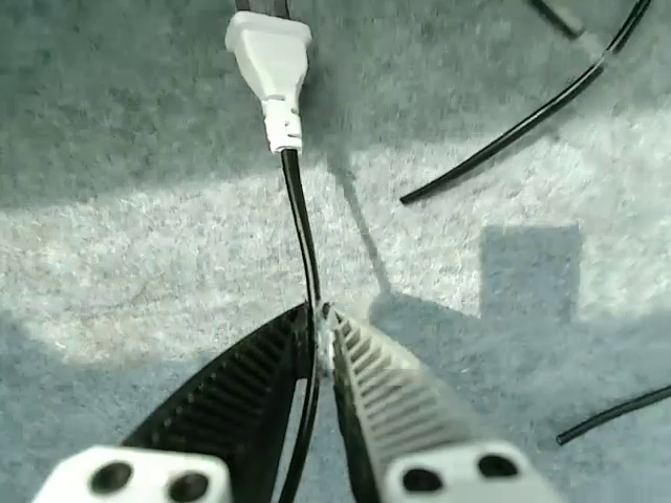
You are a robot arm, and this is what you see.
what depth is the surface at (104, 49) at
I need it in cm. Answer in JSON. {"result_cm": 16}
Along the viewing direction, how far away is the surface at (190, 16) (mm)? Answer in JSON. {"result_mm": 157}
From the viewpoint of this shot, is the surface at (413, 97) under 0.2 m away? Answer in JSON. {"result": true}
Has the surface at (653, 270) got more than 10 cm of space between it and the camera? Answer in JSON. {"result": true}
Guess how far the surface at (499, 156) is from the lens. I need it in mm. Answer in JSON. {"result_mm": 165}
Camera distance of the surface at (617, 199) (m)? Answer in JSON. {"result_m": 0.17}
